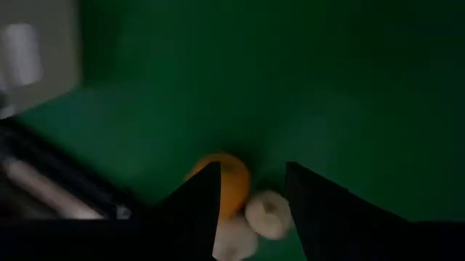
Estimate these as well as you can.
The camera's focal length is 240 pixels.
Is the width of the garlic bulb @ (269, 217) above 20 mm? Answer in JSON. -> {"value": true}
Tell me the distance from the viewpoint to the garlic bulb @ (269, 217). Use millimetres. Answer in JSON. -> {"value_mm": 219}
